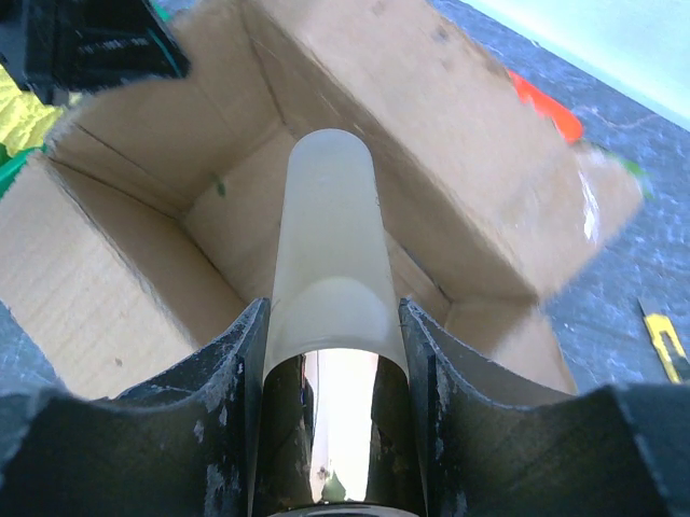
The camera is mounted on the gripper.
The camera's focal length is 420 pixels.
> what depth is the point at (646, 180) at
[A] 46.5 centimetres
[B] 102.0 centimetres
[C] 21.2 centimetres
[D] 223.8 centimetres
A
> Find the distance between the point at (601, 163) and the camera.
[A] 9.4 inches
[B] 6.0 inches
A
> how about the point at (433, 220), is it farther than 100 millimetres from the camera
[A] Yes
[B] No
A
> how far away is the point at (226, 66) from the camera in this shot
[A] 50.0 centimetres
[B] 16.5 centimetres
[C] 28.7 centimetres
C
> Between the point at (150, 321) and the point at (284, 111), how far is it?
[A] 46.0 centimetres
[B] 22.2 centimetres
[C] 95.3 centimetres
B
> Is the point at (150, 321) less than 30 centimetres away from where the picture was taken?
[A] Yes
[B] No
A
